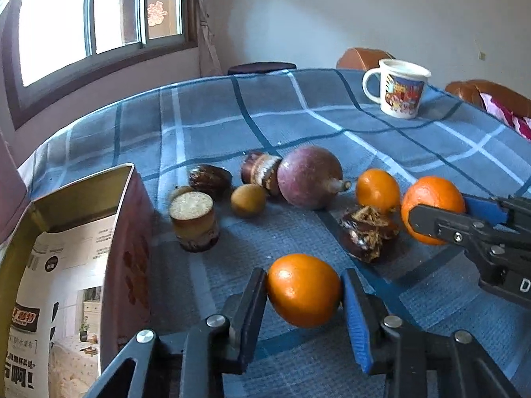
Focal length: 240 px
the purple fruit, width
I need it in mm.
50mm
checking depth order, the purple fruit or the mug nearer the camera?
the purple fruit
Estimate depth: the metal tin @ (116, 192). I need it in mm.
174mm
